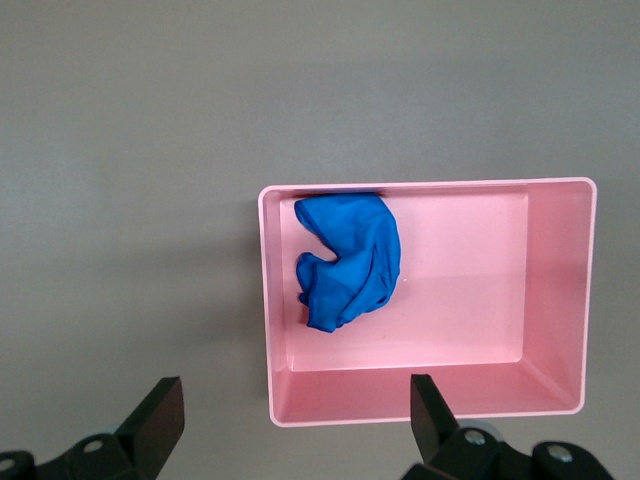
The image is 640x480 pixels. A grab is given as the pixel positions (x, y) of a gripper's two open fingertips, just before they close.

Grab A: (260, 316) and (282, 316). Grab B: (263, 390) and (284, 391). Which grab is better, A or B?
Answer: A

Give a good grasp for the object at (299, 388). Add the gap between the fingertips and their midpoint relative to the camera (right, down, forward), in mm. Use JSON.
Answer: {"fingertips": [[258, 304], [283, 303]], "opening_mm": 26, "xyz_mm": [-53, 65, 404]}

